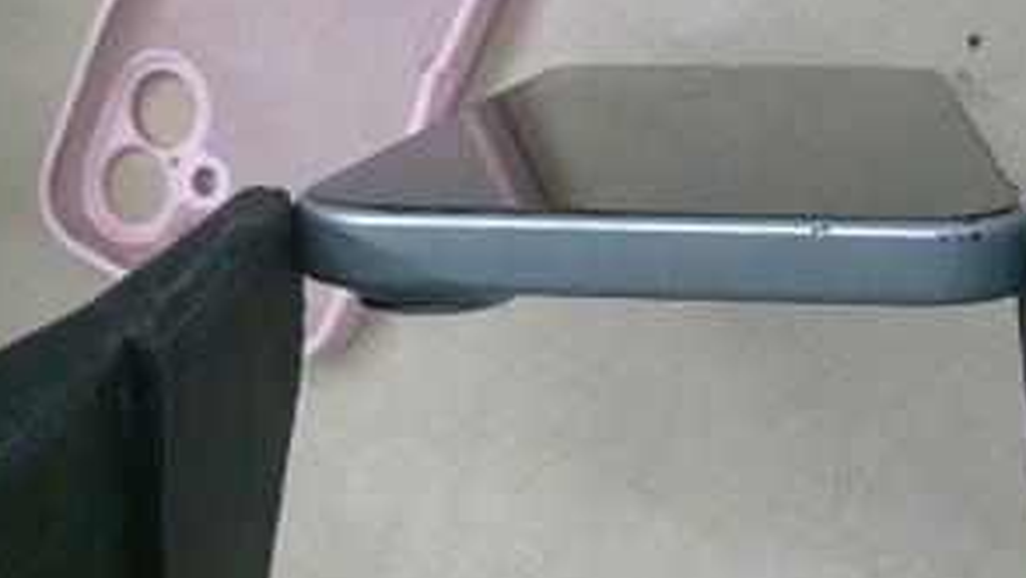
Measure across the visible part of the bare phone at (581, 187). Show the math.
Physical span ≈ 7.0 cm
Opposite edges: (309, 191), (1009, 182)
Apparent span = √((1009 - 309)² + (191 - 182)²) = 700 px
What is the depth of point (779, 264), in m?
0.139
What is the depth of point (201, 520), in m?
0.111
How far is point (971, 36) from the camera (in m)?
0.276
